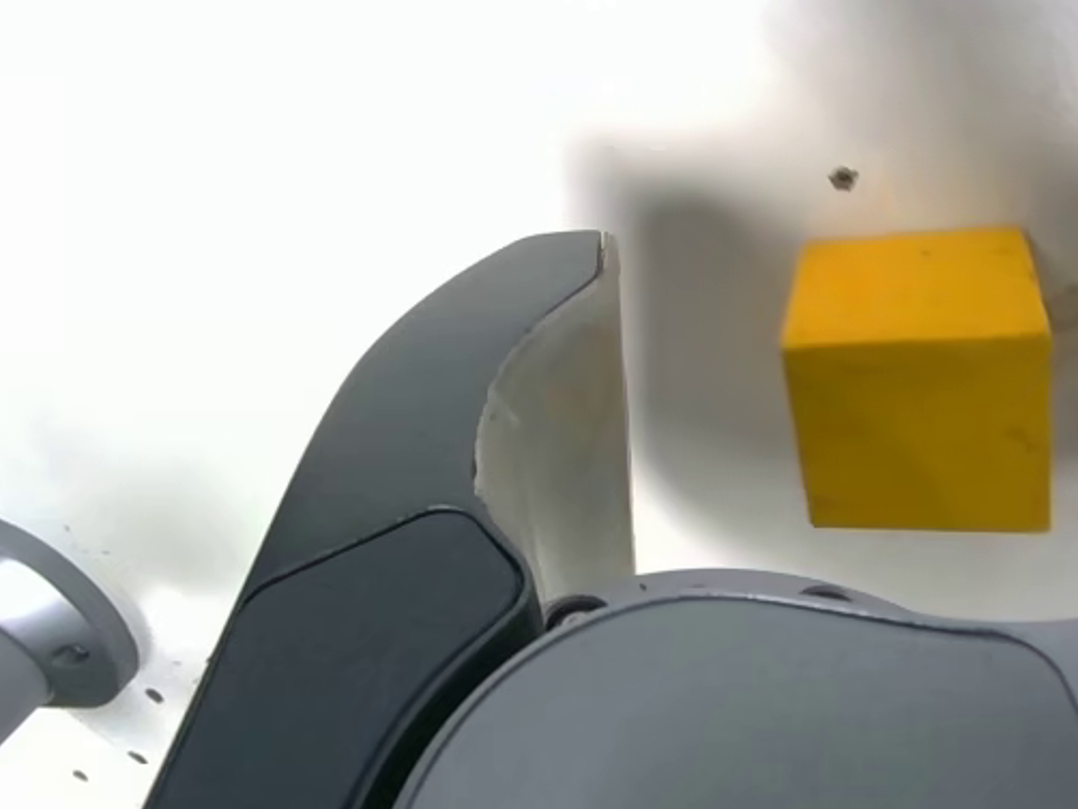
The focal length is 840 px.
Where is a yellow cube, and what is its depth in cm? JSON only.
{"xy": [918, 333], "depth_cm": 13.5}
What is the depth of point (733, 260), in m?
0.178
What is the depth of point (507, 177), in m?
0.184
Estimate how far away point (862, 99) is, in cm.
15.3
